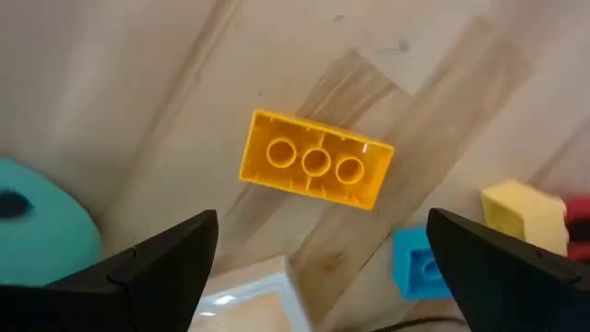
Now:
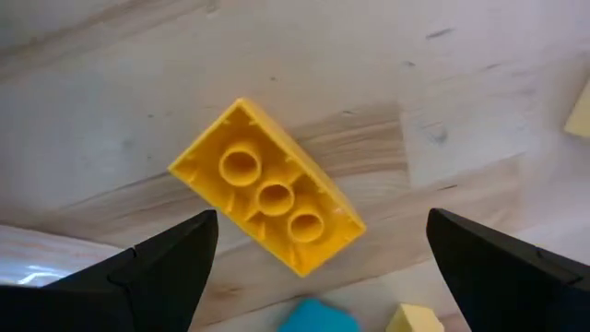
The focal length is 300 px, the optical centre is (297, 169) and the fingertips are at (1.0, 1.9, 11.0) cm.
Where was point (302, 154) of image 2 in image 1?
[314, 122]
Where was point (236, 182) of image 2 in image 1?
[285, 164]
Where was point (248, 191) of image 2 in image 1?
[297, 166]
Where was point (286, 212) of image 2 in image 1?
[329, 167]
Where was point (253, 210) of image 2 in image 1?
[309, 178]
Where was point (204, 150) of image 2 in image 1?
[253, 154]
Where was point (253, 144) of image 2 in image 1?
[281, 133]
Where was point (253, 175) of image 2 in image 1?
[293, 153]
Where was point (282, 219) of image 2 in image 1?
[331, 174]
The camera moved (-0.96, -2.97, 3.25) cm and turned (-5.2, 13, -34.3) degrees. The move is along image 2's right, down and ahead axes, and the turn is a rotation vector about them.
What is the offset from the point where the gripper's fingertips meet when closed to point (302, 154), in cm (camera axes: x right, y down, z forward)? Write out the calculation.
Same point in image 1: (314, 122)
Lens distortion: small
Corrected for the turn = (314, 122) rotated by (5.2, -13, 34.3) degrees = (281, 93)
Parallax in y = 93 - 154 = -61 px
Pixels from centre = 93 - 169 = -76 px
Depth = (focal length * move down - pixels from centre * move ahead) / parallax = (300 * (-2.97) - (-76) * 3.25) / (-61) = (-891 - (-247)) / (-61) = -644 / (-61) = 10.6 cm
Right of the camera = (x - centre x) * depth / focal length = (302 - 297) * 10.6 / 300 = 0.2 cm
Down from the camera = (y - centre y) * depth / focal length = (154 - 169) * 10.6 / 300 = -0.5 cm
From the fingertips = (right, down, depth) - fingertips = (0.2, -0.5, 10.6) - (1.0, 1.9, 11.0) = (-0.8, -2.4, -0.4) cm
Between the fingers? no
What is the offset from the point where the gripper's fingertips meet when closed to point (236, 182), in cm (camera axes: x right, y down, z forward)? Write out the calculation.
Same point in image 1: (285, 164)
Lens distortion: small
Corrected for the turn = (285, 164) rotated by (5.2, -13, 34.3) degrees = (232, 111)
Parallax in y = 111 - 182 = -71 px
Pixels from centre = 111 - 169 = -58 px
Depth = (focal length * move down - pixels from centre * move ahead) / parallax = (300 * (-2.97) - (-58) * 3.25) / (-71) = (-891 - (-188.5)) / (-71) = -702.5 / (-71) = 9.9 cm
Right of the camera = (x - centre x) * depth / focal length = (236 - 297) * 9.9 / 300 = -2.0 cm
Down from the camera = (y - centre y) * depth / focal length = (182 - 169) * 9.9 / 300 = 0.4 cm
From the fingertips = (right, down, depth) - fingertips = (-2.0, 0.4, 9.9) - (1.0, 1.9, 11.0) = (-3.0, -1.5, -1.1) cm
Between the fingers? maybe
